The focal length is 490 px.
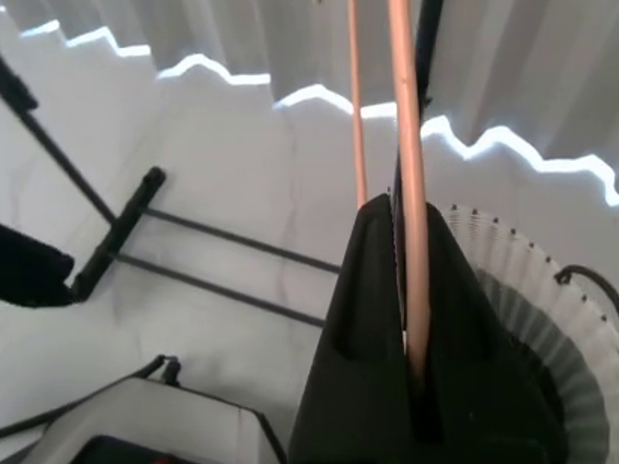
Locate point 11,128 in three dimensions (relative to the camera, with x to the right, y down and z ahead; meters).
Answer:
(-0.878, -0.309, 1.505)

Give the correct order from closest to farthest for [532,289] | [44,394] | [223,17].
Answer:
[532,289], [44,394], [223,17]

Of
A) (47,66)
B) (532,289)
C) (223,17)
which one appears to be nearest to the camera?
(532,289)

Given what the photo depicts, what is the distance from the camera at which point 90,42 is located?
64.50 inches

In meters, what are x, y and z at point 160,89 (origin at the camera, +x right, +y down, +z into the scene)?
(-0.458, -0.443, 1.536)

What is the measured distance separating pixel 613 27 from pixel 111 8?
4.453ft

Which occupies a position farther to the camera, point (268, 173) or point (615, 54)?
point (268, 173)

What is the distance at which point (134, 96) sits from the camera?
1.53m

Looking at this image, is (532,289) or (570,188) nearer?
(532,289)

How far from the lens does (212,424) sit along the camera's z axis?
80.5 centimetres

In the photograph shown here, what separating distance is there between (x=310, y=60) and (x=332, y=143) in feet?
0.79

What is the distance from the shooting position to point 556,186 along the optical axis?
1.28 metres

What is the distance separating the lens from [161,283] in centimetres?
124.4

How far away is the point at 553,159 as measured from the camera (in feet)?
4.25

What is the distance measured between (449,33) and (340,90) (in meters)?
0.40

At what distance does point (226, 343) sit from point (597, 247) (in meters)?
0.97

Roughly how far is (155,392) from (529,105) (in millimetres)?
1085

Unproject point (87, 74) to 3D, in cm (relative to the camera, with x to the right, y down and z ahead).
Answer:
(-69.4, -49.9, 158.1)

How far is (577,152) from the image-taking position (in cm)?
124.8

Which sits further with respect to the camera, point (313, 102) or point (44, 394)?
point (313, 102)

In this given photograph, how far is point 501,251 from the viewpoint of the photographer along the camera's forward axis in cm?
79.0

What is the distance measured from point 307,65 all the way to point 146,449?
105.0 cm

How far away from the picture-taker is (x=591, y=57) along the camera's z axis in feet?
3.29
